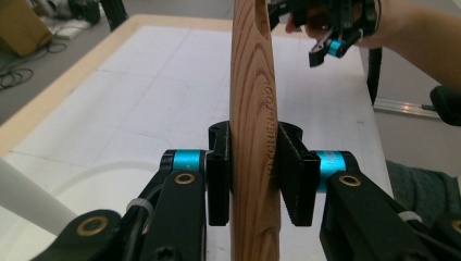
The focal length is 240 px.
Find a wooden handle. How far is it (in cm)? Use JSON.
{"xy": [254, 221], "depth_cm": 8.5}
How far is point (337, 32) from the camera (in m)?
0.247
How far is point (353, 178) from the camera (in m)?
0.070
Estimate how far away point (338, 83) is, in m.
0.414
